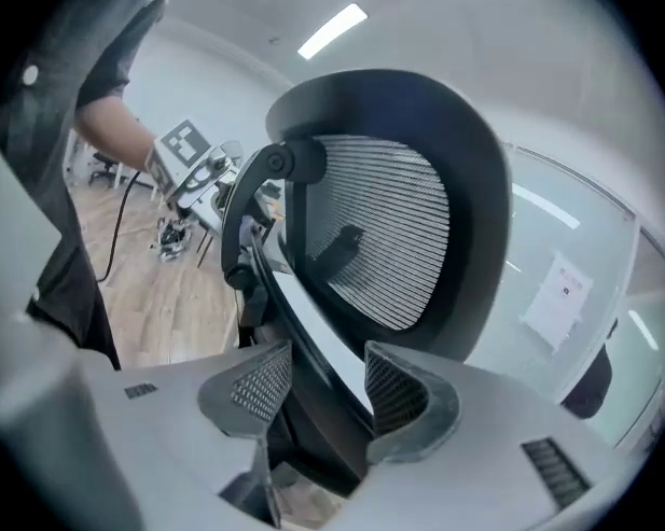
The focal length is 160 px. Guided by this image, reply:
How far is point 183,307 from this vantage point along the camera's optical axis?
882 millimetres

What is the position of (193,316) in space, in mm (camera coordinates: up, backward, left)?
(-345, -886, 953)

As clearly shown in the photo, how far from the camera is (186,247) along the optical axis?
53.27 inches

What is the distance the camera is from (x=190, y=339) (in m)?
0.750

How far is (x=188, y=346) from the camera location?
2.328 feet

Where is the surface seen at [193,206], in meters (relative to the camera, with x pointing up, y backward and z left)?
(0.077, -0.166, 0.179)

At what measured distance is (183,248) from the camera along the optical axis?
1.294 metres

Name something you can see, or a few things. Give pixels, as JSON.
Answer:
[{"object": "mesh", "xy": [383, 231]}]

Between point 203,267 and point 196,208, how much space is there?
5.056ft

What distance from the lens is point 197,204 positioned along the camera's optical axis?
17.0 cm

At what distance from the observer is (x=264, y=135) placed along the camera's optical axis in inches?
94.43

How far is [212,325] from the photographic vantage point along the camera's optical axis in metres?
0.936
